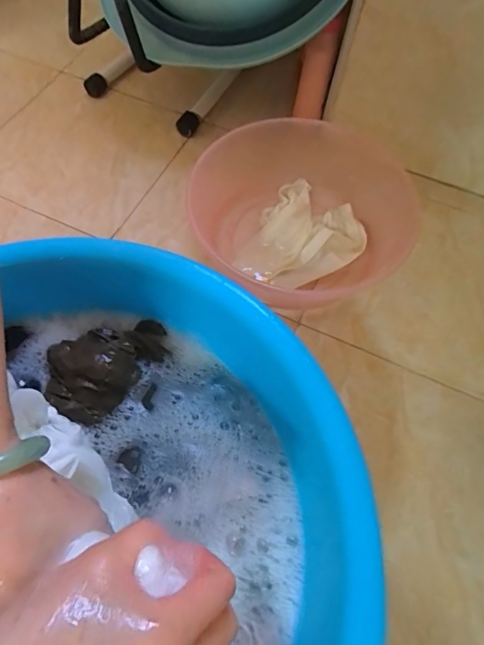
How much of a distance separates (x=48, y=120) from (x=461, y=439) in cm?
79.9

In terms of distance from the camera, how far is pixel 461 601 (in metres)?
0.443

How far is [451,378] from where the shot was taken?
546 mm

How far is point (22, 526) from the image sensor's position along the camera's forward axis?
0.238 meters

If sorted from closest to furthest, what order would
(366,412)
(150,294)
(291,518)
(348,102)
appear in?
(291,518)
(150,294)
(366,412)
(348,102)

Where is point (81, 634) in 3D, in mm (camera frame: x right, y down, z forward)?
(-72, 140, 194)

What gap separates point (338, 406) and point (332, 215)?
0.363 meters

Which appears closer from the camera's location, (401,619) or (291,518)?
(291,518)

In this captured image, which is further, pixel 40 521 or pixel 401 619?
pixel 401 619

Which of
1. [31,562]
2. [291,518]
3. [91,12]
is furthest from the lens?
[91,12]

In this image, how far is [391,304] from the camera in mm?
582

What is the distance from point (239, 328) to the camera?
0.395 metres

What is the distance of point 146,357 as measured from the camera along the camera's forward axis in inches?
17.58

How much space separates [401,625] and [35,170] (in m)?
0.767

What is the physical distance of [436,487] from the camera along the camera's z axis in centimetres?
48.5

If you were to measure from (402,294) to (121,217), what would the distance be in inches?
16.80

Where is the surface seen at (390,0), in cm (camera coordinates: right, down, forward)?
(18.7, -40.7, 52.0)

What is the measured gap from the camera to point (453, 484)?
488 millimetres

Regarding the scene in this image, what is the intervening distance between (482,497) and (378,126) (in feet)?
1.779

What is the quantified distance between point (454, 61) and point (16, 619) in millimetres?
723

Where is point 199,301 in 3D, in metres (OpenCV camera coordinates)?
(-0.041, -0.021, 0.404)

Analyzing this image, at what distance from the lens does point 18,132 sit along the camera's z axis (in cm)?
70.0
